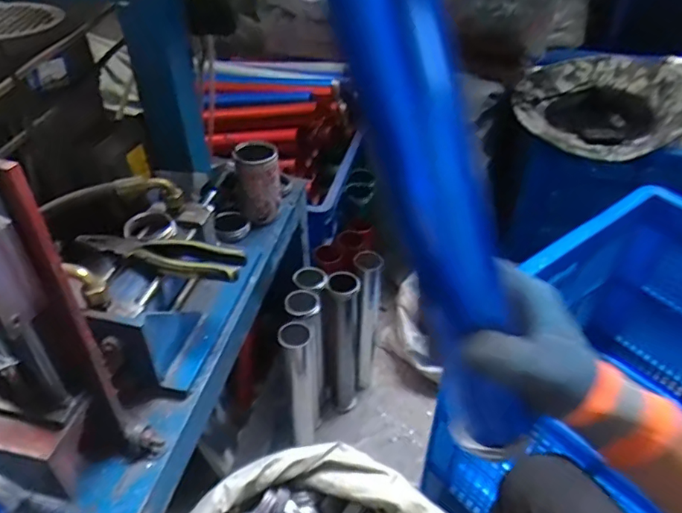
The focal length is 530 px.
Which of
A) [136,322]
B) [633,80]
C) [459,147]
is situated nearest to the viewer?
[459,147]

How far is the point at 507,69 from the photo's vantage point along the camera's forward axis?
1.061 meters

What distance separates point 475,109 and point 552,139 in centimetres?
16.3

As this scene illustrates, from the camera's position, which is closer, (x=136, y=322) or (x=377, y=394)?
(x=136, y=322)

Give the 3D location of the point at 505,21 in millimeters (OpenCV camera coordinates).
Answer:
(308, -437, 986)

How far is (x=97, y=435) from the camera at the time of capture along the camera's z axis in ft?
1.679

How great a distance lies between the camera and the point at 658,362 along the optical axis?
37.07 inches

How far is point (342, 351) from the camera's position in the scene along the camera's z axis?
1010mm

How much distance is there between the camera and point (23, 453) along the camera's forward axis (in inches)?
16.57

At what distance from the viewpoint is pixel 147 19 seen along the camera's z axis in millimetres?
645

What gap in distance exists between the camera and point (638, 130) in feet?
2.852

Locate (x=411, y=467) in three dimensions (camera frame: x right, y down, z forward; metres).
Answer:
(0.135, 0.406, 1.016)

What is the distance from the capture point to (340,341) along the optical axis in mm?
987

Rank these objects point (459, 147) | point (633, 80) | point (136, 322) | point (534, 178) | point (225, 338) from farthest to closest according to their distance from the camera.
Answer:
point (534, 178) > point (633, 80) > point (225, 338) > point (136, 322) > point (459, 147)

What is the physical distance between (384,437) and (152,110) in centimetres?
74.2

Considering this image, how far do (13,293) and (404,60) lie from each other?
301 millimetres

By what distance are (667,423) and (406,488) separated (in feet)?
1.061

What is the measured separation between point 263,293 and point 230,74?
613 millimetres

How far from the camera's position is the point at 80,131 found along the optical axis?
0.703 m

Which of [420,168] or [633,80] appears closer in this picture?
[420,168]

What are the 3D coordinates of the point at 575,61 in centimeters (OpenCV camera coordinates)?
(41.9, -34.8, 94.4)

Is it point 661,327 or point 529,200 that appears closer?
point 661,327

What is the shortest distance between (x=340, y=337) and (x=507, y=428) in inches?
24.04
